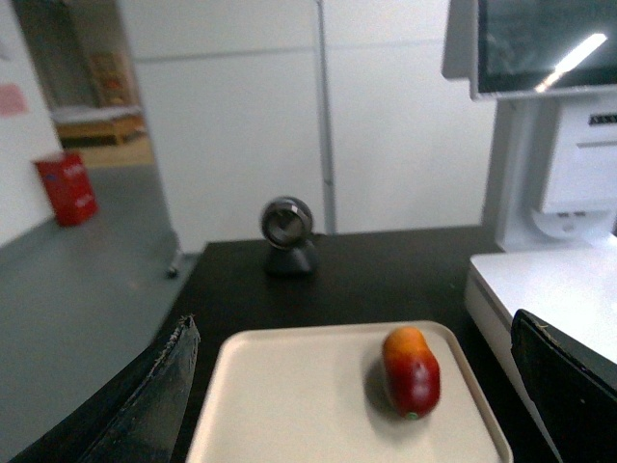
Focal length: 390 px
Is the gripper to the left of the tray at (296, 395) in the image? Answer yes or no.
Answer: No
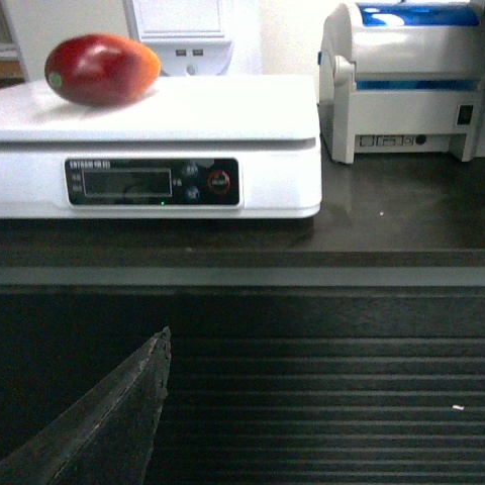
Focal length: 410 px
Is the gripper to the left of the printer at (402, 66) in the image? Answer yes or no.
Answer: Yes
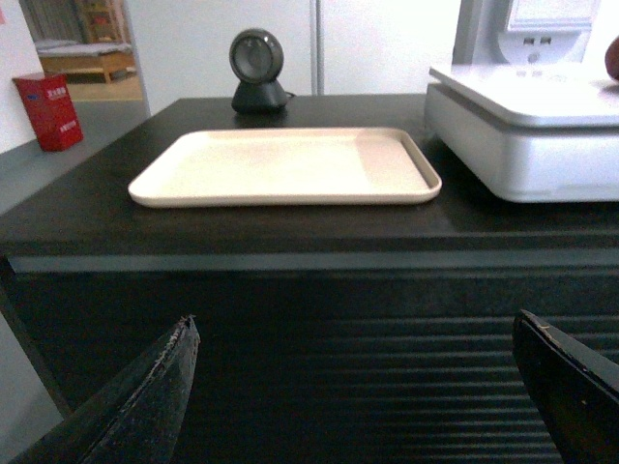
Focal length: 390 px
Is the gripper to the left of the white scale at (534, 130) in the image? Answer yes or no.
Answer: Yes
